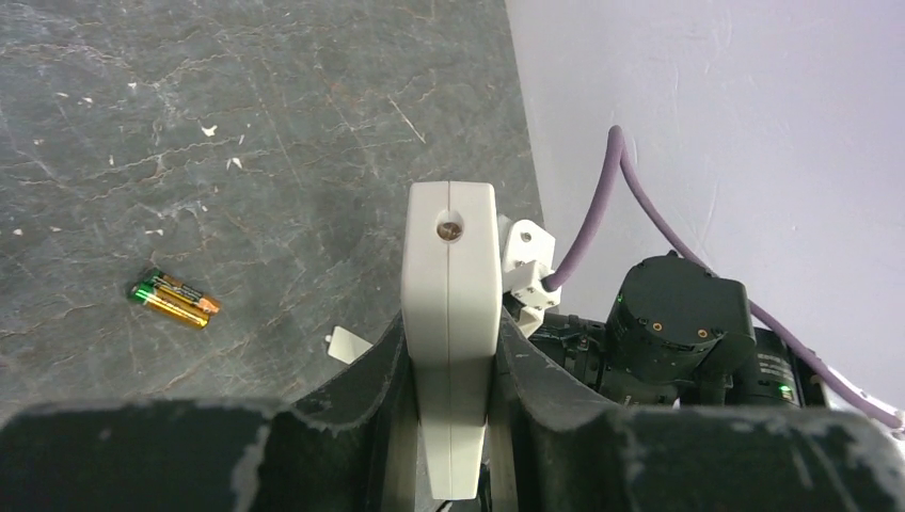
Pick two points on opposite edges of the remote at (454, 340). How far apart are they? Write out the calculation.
Physical span ~ 2.0 cm
Opposite edges: (407, 340), (496, 340)
Apparent span = 496 - 407 = 89 px
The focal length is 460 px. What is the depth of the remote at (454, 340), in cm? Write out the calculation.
Distance = focal length * physical span / apparent span = 460 * 2.0 / 89 = 10.3 cm
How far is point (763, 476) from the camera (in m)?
0.031
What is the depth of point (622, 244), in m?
0.788
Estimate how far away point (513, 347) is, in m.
0.105
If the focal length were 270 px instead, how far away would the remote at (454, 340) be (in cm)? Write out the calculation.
Distance = focal length * physical span / apparent span = 270 * 2.0 / 89 = 6.1 cm
